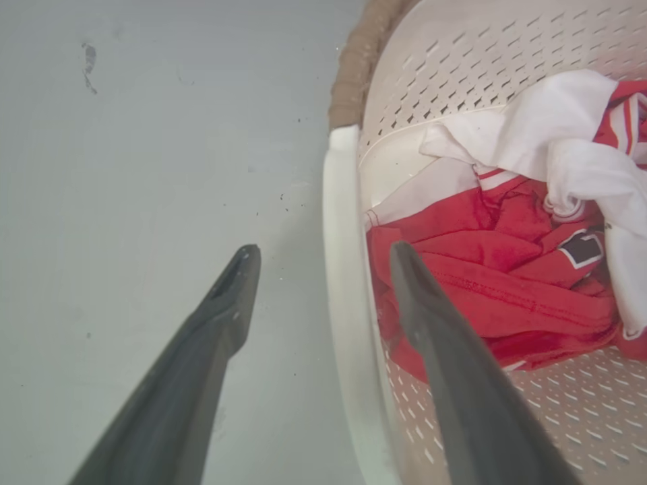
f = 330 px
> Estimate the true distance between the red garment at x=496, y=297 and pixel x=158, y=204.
26.6 cm.
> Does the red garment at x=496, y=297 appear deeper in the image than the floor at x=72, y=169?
No.
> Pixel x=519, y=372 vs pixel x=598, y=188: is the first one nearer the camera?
No.
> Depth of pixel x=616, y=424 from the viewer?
18.3 cm.
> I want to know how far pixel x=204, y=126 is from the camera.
27.1 cm.
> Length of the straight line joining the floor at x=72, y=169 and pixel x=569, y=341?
39.7 cm.
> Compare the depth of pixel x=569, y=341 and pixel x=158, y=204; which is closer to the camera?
Pixel x=569, y=341.
